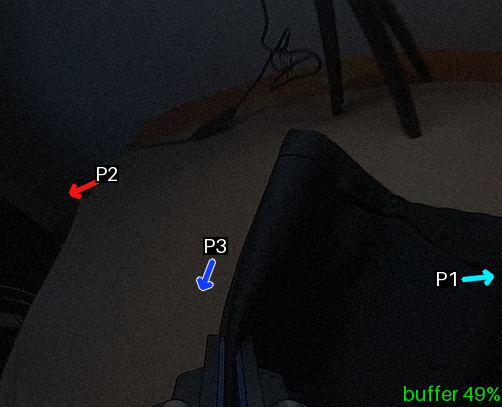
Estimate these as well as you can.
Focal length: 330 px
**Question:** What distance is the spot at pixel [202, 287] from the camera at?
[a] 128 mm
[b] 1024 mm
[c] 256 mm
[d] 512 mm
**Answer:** [c]

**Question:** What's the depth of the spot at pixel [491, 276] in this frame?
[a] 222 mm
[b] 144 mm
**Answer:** [b]

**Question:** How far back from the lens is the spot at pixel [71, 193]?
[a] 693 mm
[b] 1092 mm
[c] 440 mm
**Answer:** [b]

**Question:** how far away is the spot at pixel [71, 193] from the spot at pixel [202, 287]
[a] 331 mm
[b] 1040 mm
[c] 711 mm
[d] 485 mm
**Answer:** [b]

